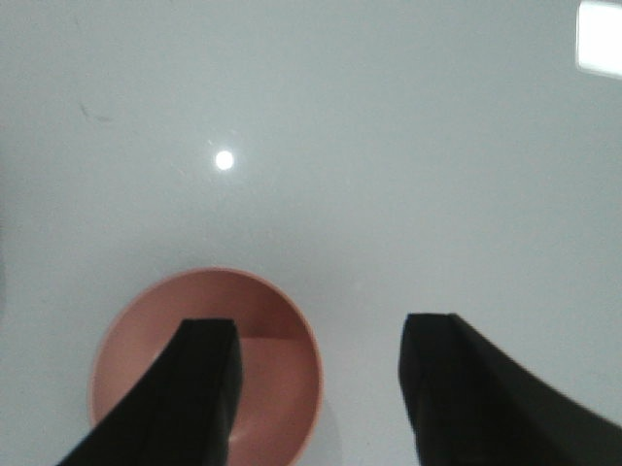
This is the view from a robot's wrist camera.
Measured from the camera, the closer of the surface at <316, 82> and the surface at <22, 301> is the surface at <22, 301>.
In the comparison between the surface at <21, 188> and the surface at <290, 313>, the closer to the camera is the surface at <290, 313>.
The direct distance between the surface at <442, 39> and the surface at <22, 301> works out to 0.40 meters.
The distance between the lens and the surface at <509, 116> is 0.41 meters.
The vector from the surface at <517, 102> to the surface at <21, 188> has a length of 0.41 meters.
